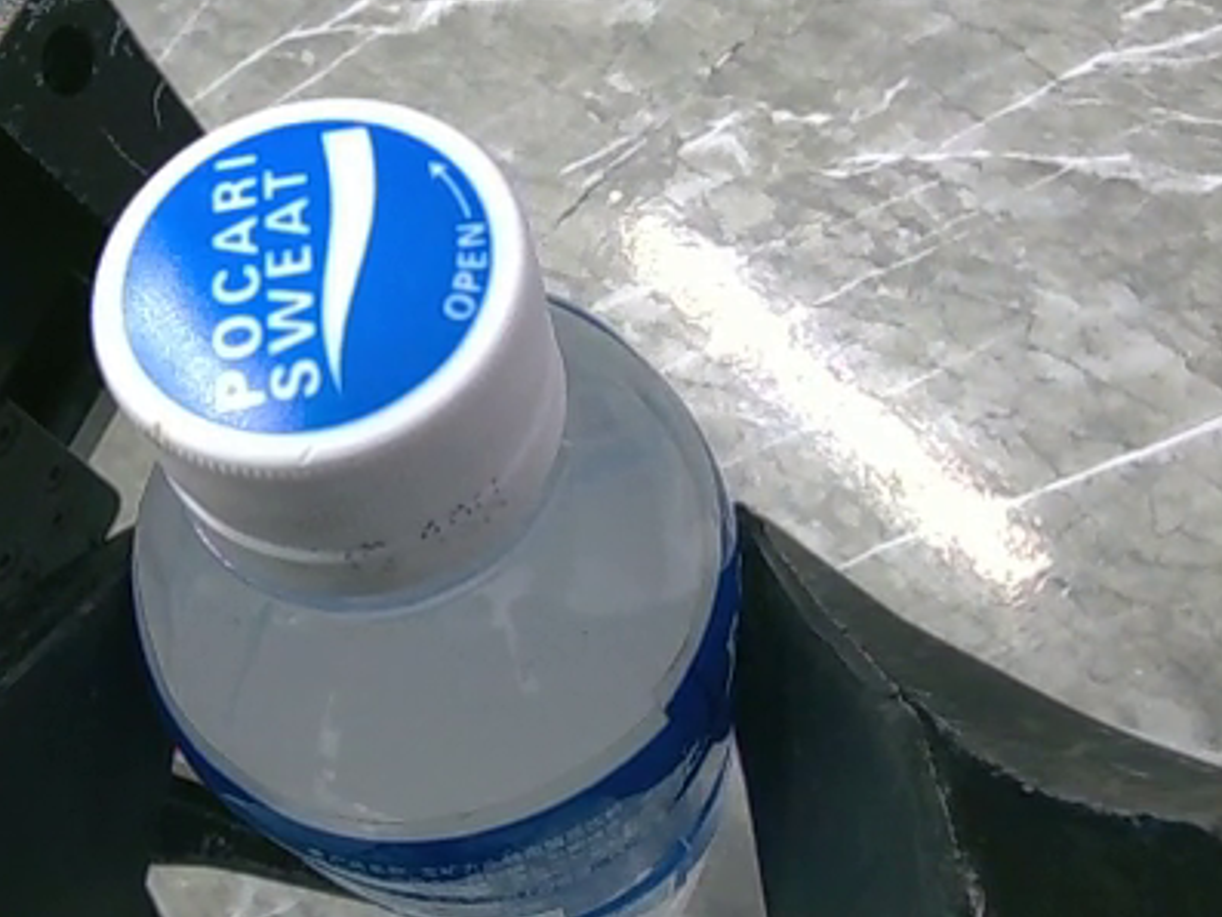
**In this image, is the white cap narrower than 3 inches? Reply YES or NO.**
YES.

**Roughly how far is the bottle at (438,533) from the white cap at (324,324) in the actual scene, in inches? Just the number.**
0.7

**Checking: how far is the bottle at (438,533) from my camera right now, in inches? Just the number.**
3.6

